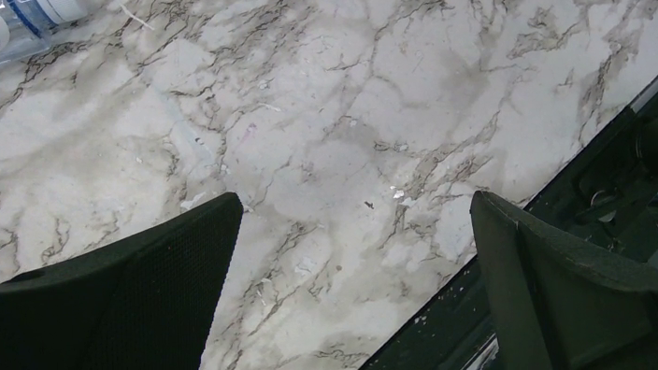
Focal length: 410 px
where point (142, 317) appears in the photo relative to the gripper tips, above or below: below
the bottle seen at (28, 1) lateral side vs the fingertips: left
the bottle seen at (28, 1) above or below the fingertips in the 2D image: above
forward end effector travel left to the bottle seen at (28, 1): 5 in
